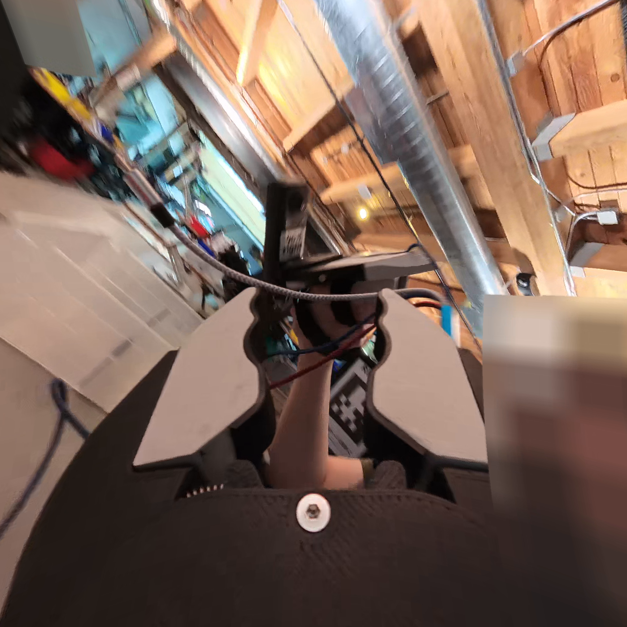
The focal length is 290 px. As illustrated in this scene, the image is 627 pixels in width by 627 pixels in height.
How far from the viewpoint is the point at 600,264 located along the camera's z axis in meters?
2.462

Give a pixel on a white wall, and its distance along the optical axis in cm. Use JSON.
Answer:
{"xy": [51, 264], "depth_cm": 28.5}

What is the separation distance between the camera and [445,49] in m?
1.899

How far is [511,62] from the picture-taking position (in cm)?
189.4

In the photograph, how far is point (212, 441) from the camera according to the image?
2.59 inches

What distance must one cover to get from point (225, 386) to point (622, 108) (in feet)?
9.657

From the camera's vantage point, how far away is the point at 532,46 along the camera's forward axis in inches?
76.28

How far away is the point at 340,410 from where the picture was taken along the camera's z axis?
0.910 meters

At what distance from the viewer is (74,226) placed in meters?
0.370

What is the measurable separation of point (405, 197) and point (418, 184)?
1.910 metres

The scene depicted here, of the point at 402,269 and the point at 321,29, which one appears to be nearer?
the point at 402,269

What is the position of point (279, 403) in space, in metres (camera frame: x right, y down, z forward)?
(-0.218, 0.602, 1.956)

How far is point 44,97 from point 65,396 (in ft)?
14.207

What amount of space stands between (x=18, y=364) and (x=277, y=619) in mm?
372

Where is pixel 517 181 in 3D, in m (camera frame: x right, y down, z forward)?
(1.632, -1.050, 2.243)

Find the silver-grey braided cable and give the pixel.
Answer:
[217,265]

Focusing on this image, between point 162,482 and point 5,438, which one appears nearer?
point 162,482

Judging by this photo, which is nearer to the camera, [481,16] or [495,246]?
[481,16]

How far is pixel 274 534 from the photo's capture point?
48 millimetres
